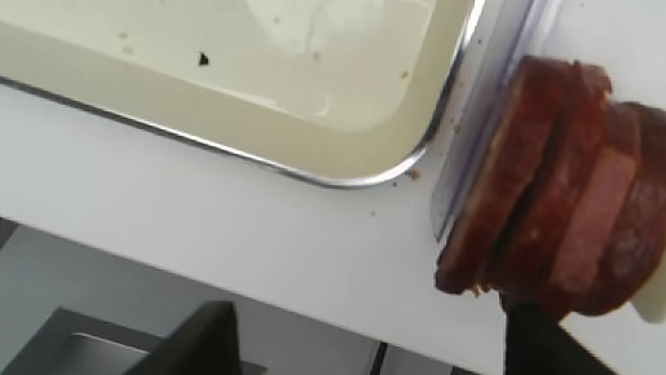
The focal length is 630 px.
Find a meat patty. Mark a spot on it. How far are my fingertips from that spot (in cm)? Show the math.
Where the fingertips would meet: at (372, 352), depth ≈ 11.9 cm
Meat patty: at (512, 158), depth ≈ 13.5 cm
Forward = object depth − fingertip depth = 13.5 − 11.9 = 1.6 cm
Right of the fingertips ≈ 3.0 cm
Down from the fingertips ≈ -3.7 cm
Distance = √(forward² + right² + down²) = √(1.6² + 3.0² + (-3.7)²) = 5.0 cm
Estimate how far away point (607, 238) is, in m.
0.146
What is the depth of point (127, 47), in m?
0.201
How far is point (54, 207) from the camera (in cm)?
22.5
